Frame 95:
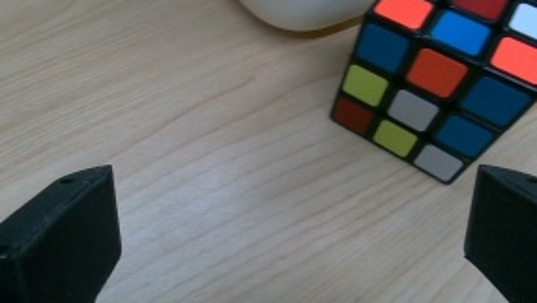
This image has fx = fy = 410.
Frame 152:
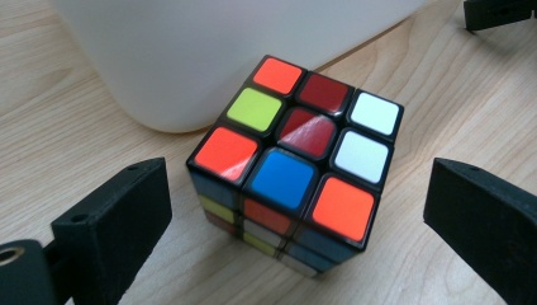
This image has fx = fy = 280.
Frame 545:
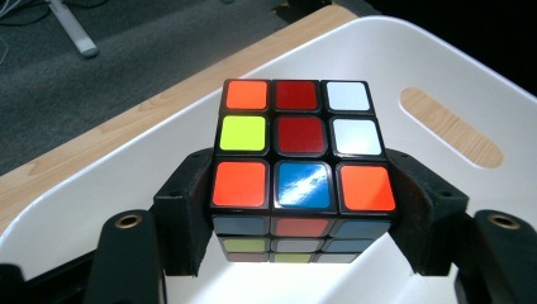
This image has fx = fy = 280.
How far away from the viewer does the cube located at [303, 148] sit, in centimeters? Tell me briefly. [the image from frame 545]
The depth is 9.0 centimetres.
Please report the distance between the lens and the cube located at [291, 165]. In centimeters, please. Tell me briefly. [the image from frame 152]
Close to 8.3 centimetres.
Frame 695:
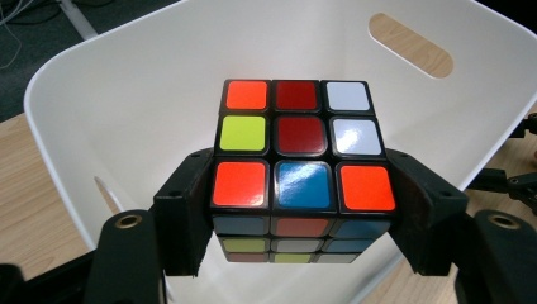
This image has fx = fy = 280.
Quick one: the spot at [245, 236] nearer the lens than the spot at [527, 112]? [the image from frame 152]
yep
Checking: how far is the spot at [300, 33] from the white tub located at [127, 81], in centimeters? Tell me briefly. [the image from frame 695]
The distance is about 16.3 centimetres.
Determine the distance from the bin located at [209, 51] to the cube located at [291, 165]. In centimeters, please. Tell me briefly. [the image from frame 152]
About 5.6 centimetres, straight-line.
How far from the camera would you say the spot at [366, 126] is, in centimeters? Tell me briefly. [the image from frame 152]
It's roughly 9.2 centimetres from the lens.
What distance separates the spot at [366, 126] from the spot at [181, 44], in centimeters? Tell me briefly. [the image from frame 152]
About 7.0 centimetres, straight-line.
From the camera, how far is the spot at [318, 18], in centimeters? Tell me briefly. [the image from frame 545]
Roughly 43.1 centimetres from the viewpoint.
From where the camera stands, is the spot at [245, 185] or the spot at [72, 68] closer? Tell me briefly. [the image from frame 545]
The spot at [245, 185] sits closer.
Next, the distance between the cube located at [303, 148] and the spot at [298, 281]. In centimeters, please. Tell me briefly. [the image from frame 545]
I'd say 18.3 centimetres.
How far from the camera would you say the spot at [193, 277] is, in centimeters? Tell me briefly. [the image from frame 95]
I'd estimate 13.4 centimetres.
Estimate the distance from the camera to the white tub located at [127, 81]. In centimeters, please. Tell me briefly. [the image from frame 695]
It's roughly 17.7 centimetres from the lens.
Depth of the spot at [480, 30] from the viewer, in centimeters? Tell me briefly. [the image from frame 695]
It's 18.9 centimetres away.
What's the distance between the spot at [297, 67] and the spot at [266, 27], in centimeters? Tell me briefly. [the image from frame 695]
roughly 7.3 centimetres
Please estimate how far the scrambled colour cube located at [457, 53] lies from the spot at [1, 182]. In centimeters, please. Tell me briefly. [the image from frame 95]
~16.2 centimetres
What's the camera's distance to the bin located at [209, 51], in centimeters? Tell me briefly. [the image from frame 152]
It's 10.5 centimetres away.
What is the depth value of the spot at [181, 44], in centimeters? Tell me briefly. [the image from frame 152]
The camera is 9.6 centimetres from the spot at [181, 44].
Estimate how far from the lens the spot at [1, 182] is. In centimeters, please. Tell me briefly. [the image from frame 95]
Roughly 14.6 centimetres.
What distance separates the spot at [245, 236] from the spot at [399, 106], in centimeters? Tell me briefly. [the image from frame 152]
roughly 7.9 centimetres
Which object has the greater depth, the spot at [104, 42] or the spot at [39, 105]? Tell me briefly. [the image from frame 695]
The farther one is the spot at [104, 42].
